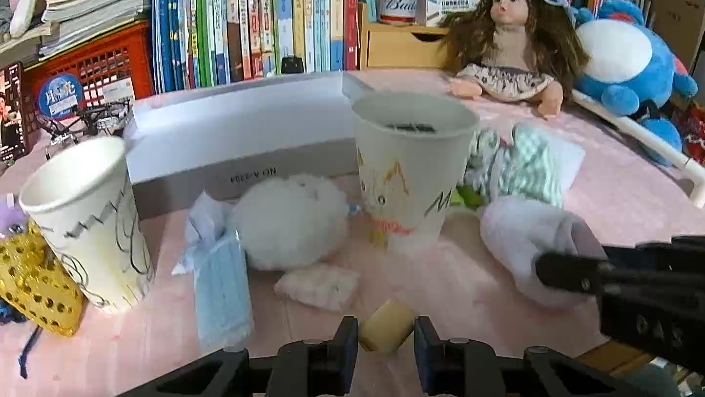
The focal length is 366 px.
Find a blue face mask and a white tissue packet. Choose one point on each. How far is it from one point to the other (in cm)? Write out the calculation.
Blue face mask: pixel (221, 285), depth ≈ 18.2 cm
White tissue packet: pixel (319, 285), depth ≈ 19.7 cm
Offset across the image ≈ 5.2 cm
Depth offset = 19.7 − 18.2 = 1.5 cm
Distance = √(offset across the image² + depth offset²) = √(5.2² + 1.5²) = 5.4 cm
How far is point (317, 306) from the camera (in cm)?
19.5
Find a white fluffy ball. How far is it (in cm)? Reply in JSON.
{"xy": [287, 227], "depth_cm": 19.6}
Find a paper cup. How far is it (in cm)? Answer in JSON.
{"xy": [412, 168], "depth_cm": 19.6}
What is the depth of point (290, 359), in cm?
8.7
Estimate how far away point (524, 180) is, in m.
0.235
